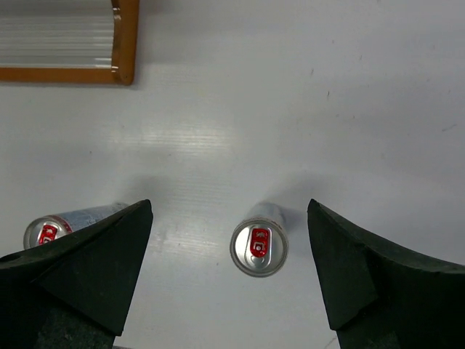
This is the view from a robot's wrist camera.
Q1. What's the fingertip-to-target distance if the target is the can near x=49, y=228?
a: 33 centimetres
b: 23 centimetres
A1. b

